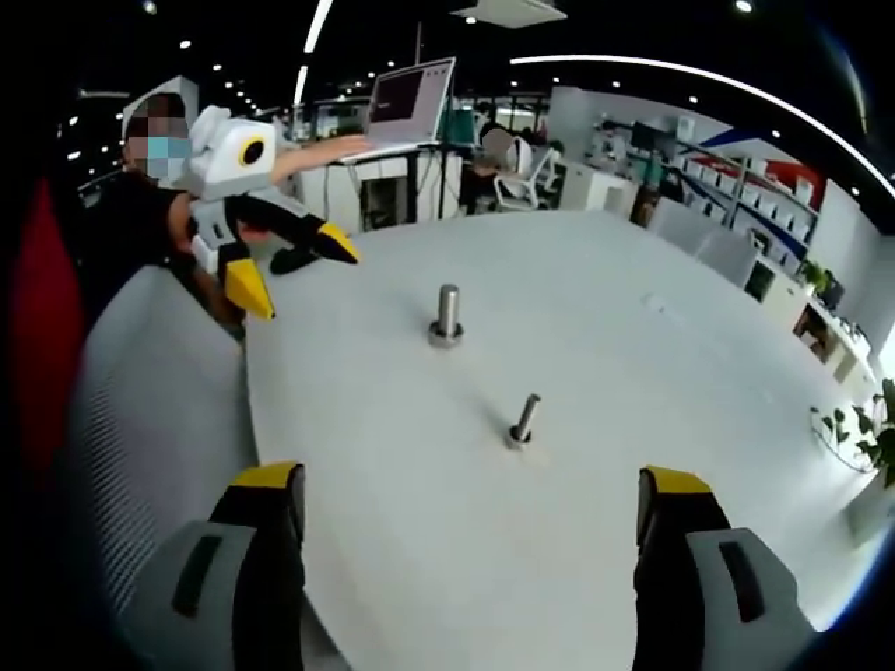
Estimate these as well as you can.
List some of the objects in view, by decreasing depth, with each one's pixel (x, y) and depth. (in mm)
1. white office chair: [546, 179], 3019 mm
2. white cabinet: [586, 188], 2860 mm
3. black computer monitor: [643, 137], 2679 mm
4. white office chair: [519, 192], 2114 mm
5. white desk: [332, 192], 1601 mm
6. laptop: [406, 105], 599 mm
7. silver metal bolt: [446, 332], 304 mm
8. white desk: [473, 408], 257 mm
9. silver metal bolt: [519, 435], 220 mm

